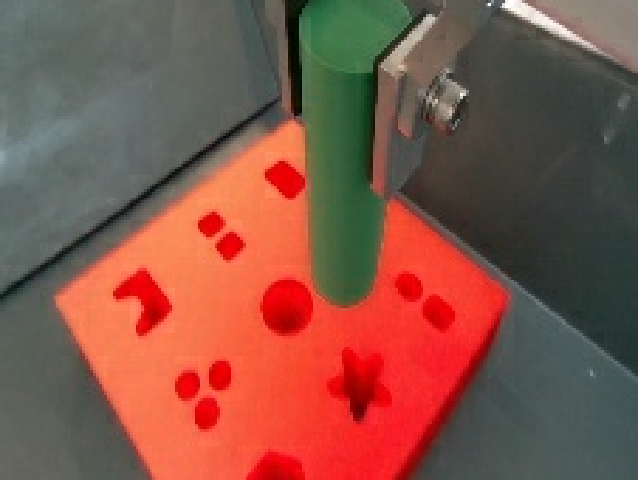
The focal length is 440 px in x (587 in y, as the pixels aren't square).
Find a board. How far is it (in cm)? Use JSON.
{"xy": [255, 396], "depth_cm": 26.6}
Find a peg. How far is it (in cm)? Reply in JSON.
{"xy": [348, 170], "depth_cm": 13.5}
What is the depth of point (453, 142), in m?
0.387
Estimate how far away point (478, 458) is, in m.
0.298
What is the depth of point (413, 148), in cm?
12.7
